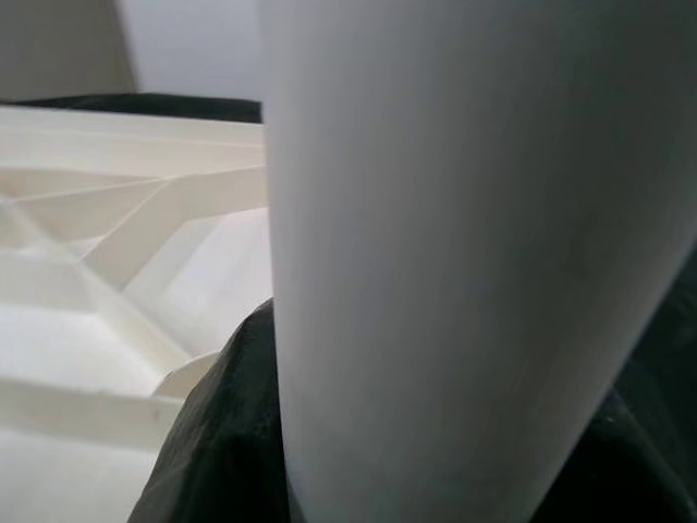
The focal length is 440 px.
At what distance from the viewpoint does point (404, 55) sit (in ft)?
0.137

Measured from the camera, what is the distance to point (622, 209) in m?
0.044

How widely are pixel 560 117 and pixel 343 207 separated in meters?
0.024

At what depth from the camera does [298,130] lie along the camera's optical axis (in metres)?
0.051

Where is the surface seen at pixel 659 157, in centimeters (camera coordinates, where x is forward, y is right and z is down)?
(4.2, 3.0, -0.9)

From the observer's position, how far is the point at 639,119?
0.040 metres

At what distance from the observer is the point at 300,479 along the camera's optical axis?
2.26 inches

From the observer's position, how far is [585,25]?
0.119 ft

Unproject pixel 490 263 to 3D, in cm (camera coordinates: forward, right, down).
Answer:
(4.7, 1.5, 0.1)

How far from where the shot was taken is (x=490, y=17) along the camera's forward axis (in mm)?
38

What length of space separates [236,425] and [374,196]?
3.4 cm

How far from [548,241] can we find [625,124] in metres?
0.013

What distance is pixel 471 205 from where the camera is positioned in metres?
0.045

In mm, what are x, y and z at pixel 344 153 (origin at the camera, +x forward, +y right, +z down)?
(48, 0, -11)

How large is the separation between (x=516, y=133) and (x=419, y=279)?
1.8cm

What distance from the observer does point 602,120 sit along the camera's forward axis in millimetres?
40
